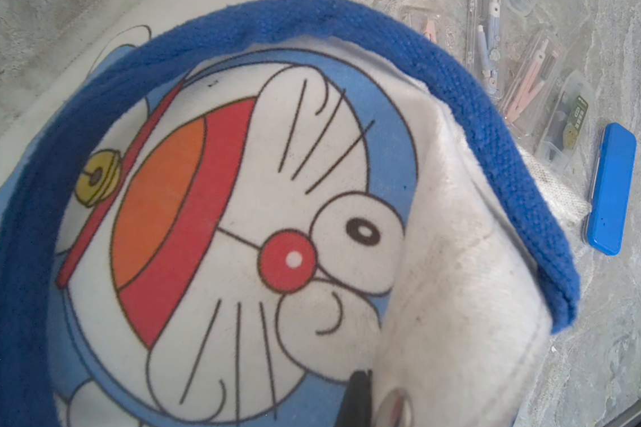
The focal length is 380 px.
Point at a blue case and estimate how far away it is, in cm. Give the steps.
Pixel: (605, 224)
Endpoints: (601, 251), (622, 125)
Apparent size = sqrt((622 - 601)**2 + (251 - 125)**2) = 128 px
Real size ~ 15.8 cm
Distance from the camera = focal length * real size / apparent size = 380 * 15.8 / 128 = 46.9 cm
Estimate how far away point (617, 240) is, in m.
0.46
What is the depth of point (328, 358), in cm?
12.0
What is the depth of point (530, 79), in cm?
45.6
